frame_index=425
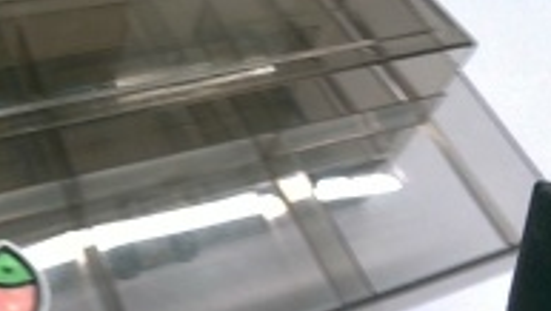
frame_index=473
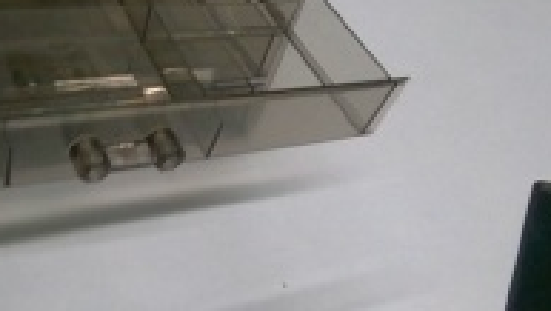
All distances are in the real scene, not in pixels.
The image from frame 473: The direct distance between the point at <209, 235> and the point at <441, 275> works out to 11.7 cm.
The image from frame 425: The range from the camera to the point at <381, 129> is 25.0 cm.
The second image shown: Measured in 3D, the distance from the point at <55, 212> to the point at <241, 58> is 10.9 cm.
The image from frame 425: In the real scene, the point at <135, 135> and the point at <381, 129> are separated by 10.1 cm, point to point.
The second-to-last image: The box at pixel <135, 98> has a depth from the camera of 18.3 cm.
